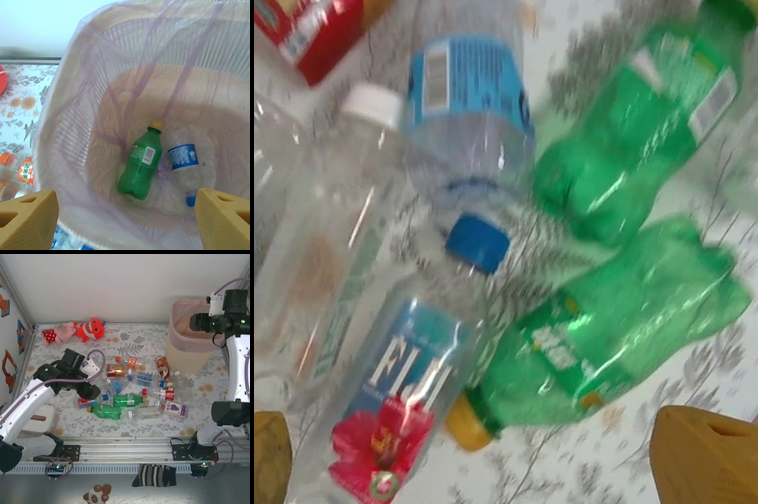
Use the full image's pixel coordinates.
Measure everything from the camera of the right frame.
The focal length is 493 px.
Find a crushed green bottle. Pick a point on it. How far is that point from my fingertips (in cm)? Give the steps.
Where the fingertips would meet: pixel (470, 433), depth: about 9.3 cm
Crushed green bottle: pixel (616, 327), depth: about 22.9 cm
Forward = object depth - fingertip depth = 22.9 - 9.3 = 13.6 cm
Right of the fingertips: about 7.1 cm
Down from the fingertips: about 0.1 cm
Total distance = sqrt(forward^2 + right^2 + down^2) = sqrt(13.6^2 + 7.1^2 + 0.1^2) = 15.3 cm
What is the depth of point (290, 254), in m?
0.223
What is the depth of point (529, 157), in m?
0.239
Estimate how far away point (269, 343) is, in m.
0.220
